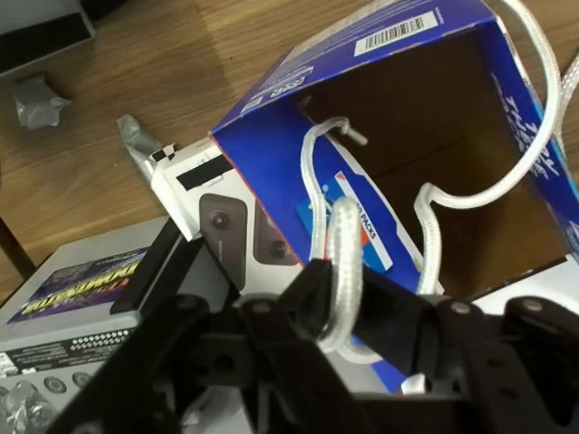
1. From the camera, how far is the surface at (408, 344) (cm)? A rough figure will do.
roughly 11 cm
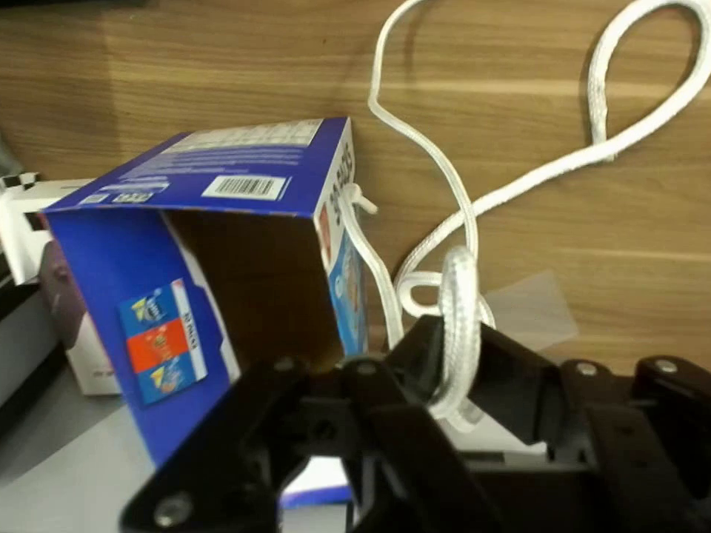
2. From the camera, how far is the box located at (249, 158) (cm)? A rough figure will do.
roughly 38 cm
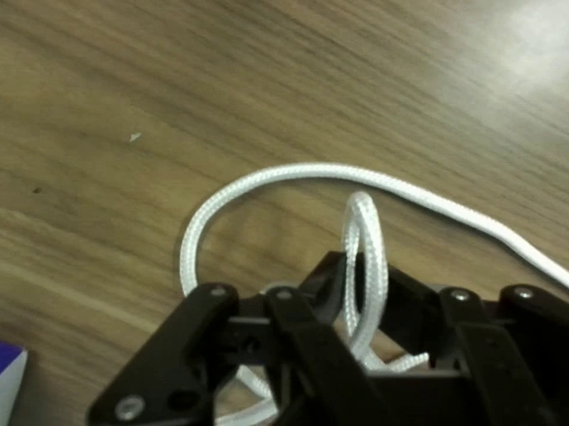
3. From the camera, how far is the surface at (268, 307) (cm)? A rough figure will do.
roughly 12 cm
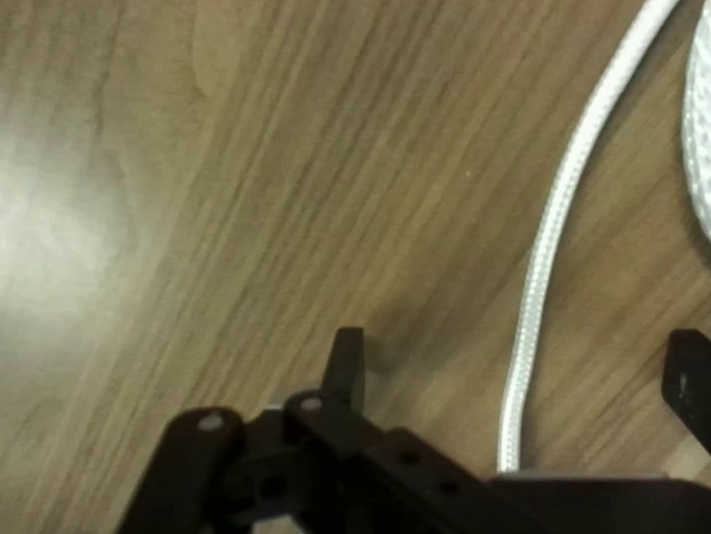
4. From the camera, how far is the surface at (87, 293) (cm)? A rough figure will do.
roughly 17 cm
